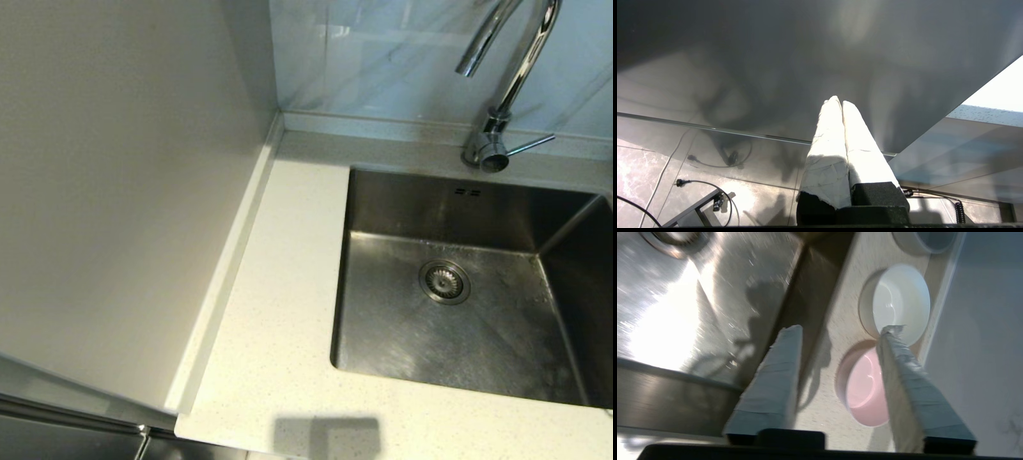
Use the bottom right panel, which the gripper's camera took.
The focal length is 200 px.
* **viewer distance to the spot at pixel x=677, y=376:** 40 cm.
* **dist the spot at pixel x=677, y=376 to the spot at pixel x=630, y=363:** 7 cm.
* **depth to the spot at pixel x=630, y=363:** 36 cm.
